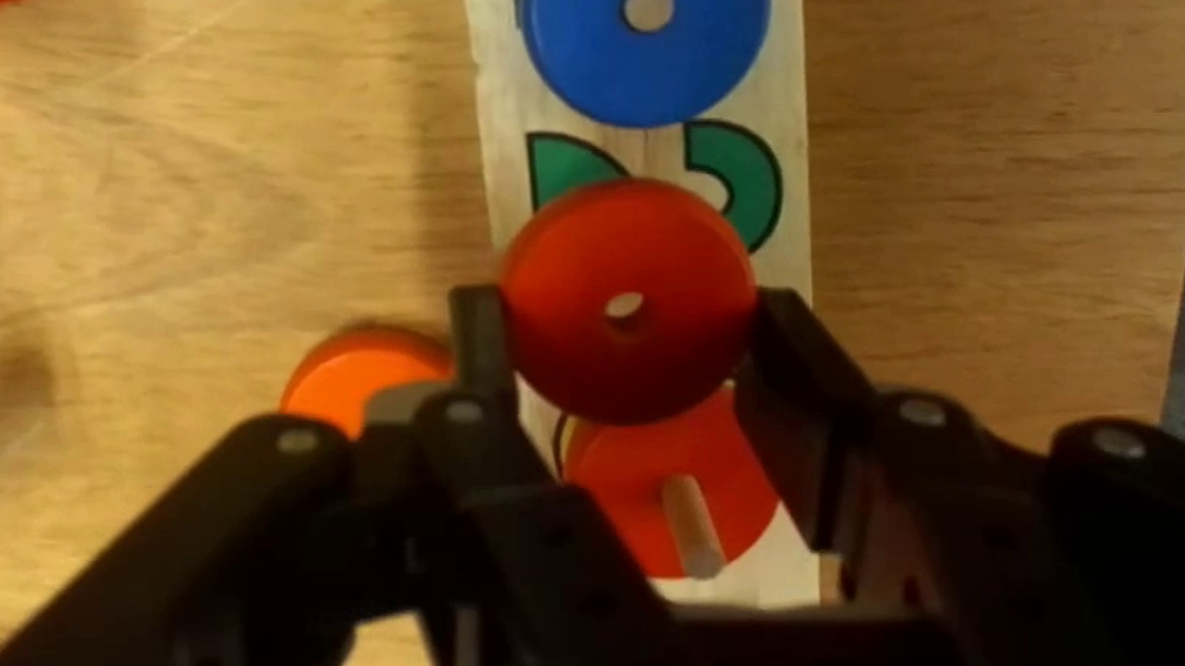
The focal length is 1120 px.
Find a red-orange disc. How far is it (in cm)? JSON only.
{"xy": [627, 273], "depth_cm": 16.0}
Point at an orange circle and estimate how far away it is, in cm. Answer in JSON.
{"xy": [369, 361], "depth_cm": 20.3}
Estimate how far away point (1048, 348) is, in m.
0.208
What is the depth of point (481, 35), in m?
0.191
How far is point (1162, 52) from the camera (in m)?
0.192
